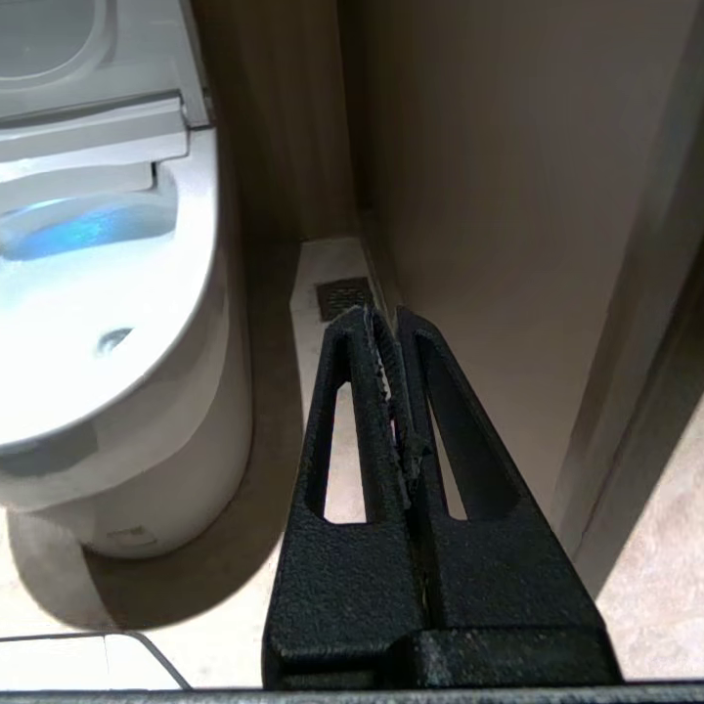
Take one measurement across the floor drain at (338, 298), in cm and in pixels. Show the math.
True size ≈ 10.2 cm
Endpoints: (318, 304), (371, 291)
Apparent size = √((371 − 318)² + (304 − 291)²) = 55 px
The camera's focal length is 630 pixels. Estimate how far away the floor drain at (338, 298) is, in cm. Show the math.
Depth = focal length × true size ÷ apparent size = 630 × 10.2 ÷ 55 = 116.8 cm
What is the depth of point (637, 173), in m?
0.22
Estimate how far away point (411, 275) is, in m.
0.89
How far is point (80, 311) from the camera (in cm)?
87.1
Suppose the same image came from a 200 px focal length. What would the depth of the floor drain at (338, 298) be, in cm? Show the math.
Depth = focal length × true size ÷ apparent size = 200 × 10.2 ÷ 55 = 37.1 cm
